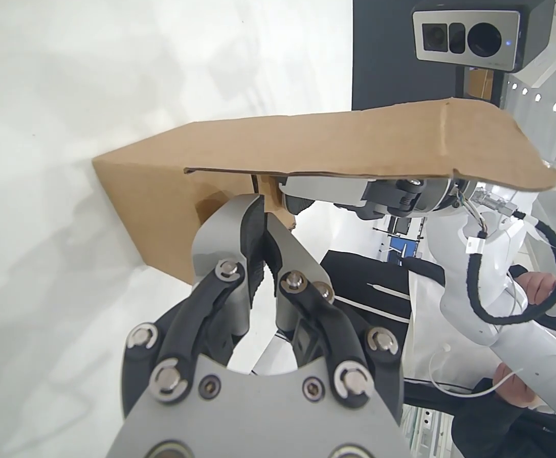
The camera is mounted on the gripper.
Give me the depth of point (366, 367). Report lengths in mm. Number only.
67
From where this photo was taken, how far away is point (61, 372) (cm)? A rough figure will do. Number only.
13
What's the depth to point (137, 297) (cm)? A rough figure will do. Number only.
17
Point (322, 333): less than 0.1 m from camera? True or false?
true
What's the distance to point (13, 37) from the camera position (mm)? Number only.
85
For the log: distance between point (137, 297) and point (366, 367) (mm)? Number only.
161
